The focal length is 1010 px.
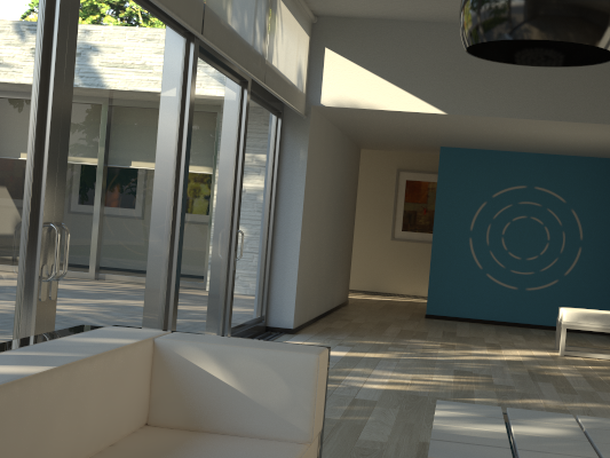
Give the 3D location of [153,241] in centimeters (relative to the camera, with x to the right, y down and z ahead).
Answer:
(-82, 7, 553)

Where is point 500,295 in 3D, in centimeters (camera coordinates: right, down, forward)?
(247, 85, 1279)

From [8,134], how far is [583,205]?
10.0m

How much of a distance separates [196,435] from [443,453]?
2.91 ft

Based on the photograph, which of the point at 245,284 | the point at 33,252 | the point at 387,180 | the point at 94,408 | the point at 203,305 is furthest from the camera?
the point at 387,180

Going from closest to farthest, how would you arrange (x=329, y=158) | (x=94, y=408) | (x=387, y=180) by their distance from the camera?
(x=94, y=408), (x=329, y=158), (x=387, y=180)

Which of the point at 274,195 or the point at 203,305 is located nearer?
the point at 203,305

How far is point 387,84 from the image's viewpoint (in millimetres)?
9599

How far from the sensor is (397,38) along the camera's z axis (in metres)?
9.59

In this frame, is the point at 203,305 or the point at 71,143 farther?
the point at 203,305

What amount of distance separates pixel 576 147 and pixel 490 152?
1457 mm

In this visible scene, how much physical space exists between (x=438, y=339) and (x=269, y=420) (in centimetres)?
743

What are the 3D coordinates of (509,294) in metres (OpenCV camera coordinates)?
(2.58, 0.83, 12.78)

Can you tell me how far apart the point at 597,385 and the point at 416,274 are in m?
8.91

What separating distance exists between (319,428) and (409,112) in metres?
6.67

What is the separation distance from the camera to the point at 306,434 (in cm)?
313

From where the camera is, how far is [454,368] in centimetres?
820

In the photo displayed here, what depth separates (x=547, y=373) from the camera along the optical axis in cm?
833

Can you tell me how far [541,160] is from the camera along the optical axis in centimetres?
1273

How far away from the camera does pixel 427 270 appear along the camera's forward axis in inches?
660

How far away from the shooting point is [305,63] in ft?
31.1

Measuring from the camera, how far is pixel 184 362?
319 centimetres

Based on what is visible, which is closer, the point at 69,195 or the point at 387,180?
the point at 69,195
